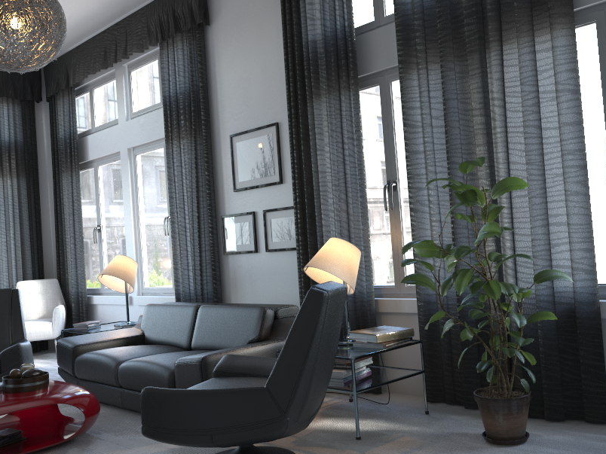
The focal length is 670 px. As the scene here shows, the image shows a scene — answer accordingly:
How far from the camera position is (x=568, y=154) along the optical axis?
3.34 metres

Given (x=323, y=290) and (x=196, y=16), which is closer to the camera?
(x=323, y=290)

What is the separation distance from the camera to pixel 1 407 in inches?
133

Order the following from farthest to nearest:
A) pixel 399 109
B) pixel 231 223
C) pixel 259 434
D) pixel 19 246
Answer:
pixel 19 246 → pixel 231 223 → pixel 399 109 → pixel 259 434

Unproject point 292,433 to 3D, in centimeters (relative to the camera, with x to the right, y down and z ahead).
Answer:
(-4, 87, 282)

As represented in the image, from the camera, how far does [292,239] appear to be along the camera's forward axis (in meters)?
4.95

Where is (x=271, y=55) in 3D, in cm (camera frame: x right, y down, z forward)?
(-24, -131, 506)

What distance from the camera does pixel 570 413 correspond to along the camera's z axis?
3.40 metres

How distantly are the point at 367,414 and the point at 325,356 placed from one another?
1.10 metres

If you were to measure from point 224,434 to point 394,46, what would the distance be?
265 centimetres

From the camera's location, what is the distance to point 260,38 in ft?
16.9

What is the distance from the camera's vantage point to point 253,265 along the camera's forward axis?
530 centimetres

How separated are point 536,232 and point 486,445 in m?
1.10

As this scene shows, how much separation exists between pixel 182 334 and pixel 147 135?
7.97 feet

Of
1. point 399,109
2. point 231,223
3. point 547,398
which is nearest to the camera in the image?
point 547,398

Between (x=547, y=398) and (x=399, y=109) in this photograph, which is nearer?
(x=547, y=398)

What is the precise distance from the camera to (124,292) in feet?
19.1

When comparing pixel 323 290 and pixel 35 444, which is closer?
pixel 323 290

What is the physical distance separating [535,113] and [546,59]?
0.28 metres

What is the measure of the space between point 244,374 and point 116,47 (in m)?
4.30

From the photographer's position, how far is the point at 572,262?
3351 mm

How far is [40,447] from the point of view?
3.55 metres

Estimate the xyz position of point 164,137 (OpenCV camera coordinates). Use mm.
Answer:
(-1288, -836, 6223)
